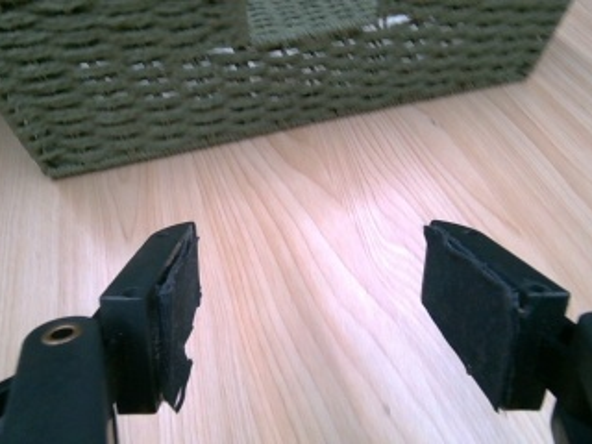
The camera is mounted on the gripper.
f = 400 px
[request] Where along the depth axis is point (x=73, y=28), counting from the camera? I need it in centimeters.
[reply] 20.3
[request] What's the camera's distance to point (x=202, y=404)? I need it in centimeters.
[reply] 19.0
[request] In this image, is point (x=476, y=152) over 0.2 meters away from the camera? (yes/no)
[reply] Yes.
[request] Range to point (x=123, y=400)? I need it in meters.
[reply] 0.069
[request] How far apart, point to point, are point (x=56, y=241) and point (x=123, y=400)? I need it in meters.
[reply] 0.205
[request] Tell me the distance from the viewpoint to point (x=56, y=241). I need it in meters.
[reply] 0.238
